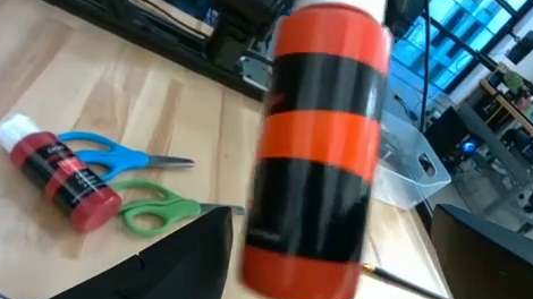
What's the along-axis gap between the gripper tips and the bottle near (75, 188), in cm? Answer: approx. 13.4 centimetres
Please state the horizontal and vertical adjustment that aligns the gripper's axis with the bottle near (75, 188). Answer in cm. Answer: left 17.0 centimetres and down 5.0 centimetres
